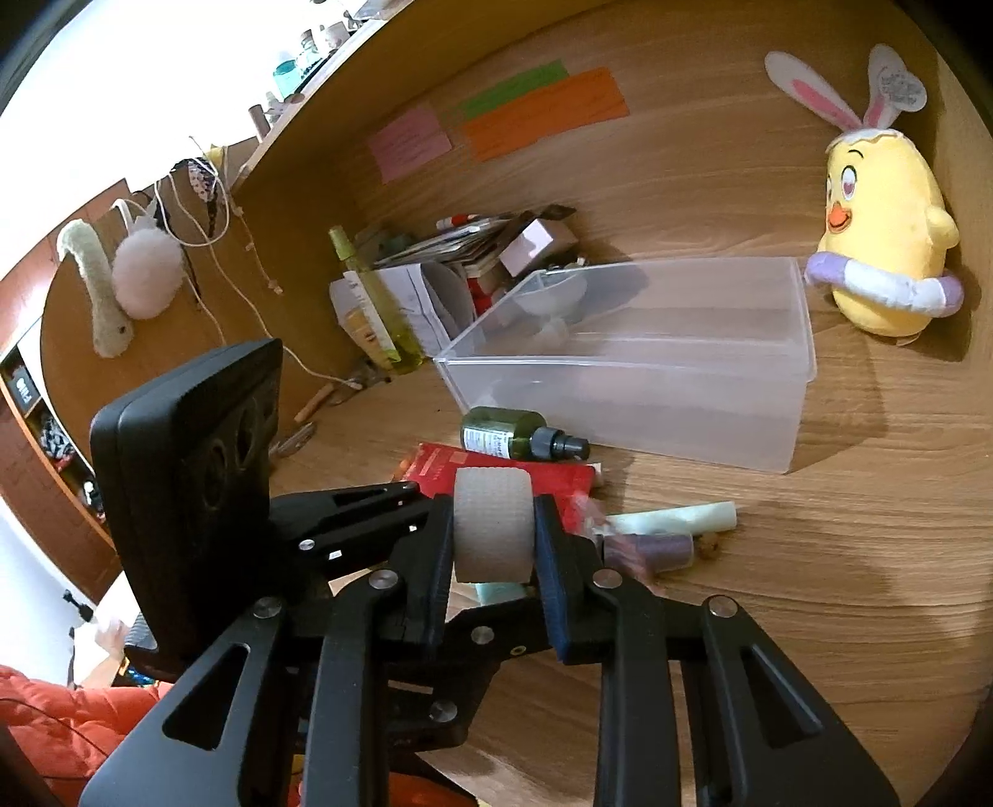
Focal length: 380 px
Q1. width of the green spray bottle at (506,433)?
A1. 1.4 in

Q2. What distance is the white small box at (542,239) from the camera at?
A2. 15.6 in

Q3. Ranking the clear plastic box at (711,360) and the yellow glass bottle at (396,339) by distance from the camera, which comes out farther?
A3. the yellow glass bottle

